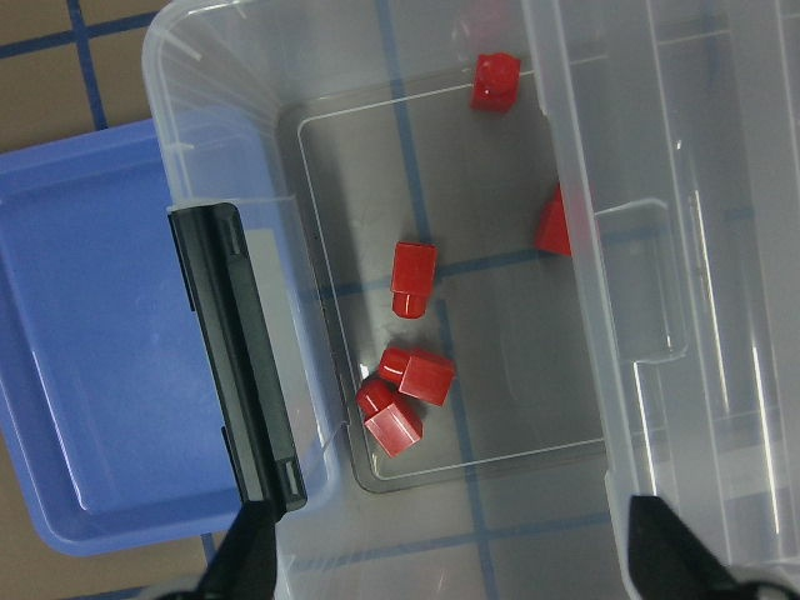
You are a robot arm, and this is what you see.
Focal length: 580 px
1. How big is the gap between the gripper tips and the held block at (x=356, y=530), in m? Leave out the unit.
No held block in view
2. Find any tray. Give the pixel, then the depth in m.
(x=88, y=376), 0.487 m
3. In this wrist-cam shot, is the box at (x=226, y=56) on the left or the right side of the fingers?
left
